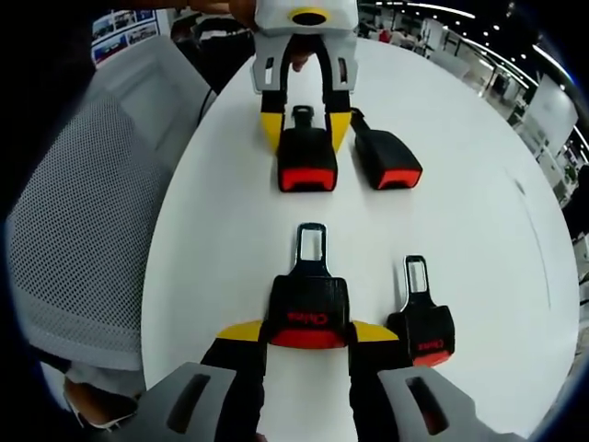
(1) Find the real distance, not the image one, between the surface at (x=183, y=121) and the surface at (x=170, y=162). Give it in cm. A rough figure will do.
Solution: About 8 centimeters
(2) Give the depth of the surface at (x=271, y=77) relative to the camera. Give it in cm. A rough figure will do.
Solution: About 14 centimeters
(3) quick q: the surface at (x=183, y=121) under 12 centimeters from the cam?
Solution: No
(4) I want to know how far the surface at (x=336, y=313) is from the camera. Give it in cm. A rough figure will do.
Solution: About 11 centimeters
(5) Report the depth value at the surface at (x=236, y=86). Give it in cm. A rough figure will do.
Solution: About 31 centimeters
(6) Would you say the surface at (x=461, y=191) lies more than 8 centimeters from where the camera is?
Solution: Yes
